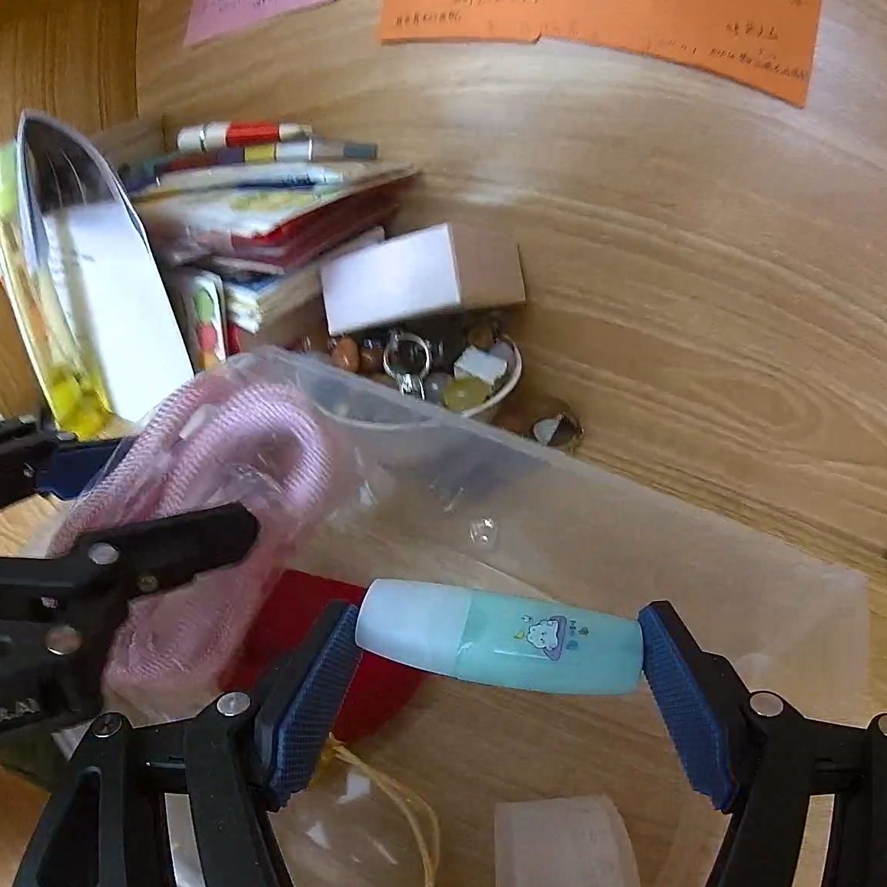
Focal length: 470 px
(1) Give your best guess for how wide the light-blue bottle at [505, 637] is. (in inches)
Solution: Around 0.9 inches.
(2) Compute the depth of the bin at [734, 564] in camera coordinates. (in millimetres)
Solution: Around 140 millimetres.
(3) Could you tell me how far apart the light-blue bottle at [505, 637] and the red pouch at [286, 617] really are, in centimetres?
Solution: Around 10.0 centimetres.
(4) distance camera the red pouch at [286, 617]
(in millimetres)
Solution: Around 162 millimetres.
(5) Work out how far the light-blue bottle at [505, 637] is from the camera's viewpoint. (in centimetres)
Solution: Around 10.5 centimetres.
